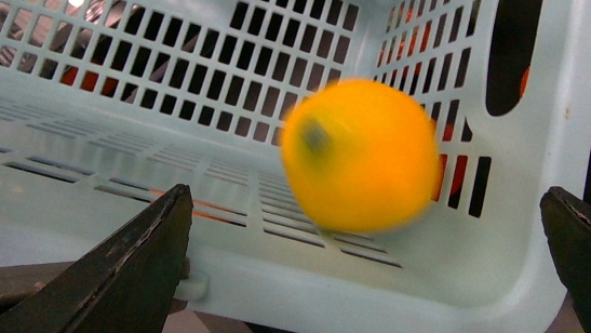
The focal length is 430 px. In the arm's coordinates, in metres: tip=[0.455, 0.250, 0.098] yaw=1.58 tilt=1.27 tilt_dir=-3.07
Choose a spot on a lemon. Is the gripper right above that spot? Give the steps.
Lemon: pixel (360, 155)
Spot straight below the gripper: (381, 280)
Gap right in the image ~ -0.006 m
Gap up in the image ~ 0.062 m
Image right, in the arm's axes = (cos(yaw), sin(yaw)) = (cos(1.58), sin(1.58)) = (-0.009, 1.000)
Image up, in the arm's axes = (-sin(yaw), cos(yaw)) = (-1.000, -0.009)
Move = gap right * image right + gap up * image up = -0.006 * (-0.009, 1.000) + 0.062 * (-1.000, -0.009) = (-0.062, -0.007) m
New position = tip + move = (0.455, 0.250) + (-0.062, -0.007) = (0.393, 0.243) m
Distance to move = sqrt((-0.062)**2 + (-0.007)**2) = 0.062 m
Lined up (within 0.02 m)? 0.062 >= 0.02, so no
